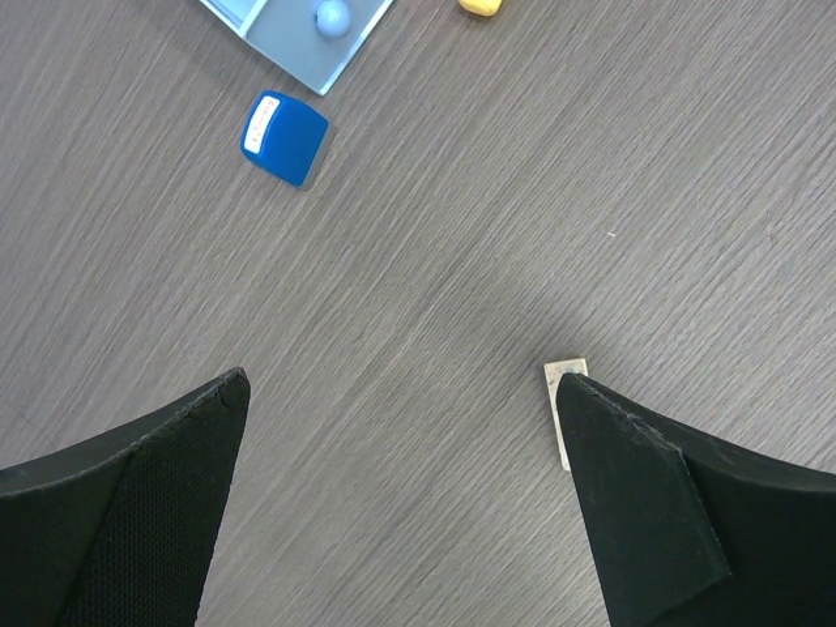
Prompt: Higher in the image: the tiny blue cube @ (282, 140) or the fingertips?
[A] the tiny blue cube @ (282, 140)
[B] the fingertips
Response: A

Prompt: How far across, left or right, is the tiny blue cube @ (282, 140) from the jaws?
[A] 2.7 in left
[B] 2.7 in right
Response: A

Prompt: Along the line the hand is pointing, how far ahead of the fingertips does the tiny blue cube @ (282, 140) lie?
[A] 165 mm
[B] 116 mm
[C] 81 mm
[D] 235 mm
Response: A

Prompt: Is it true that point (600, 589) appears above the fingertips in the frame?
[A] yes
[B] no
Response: B

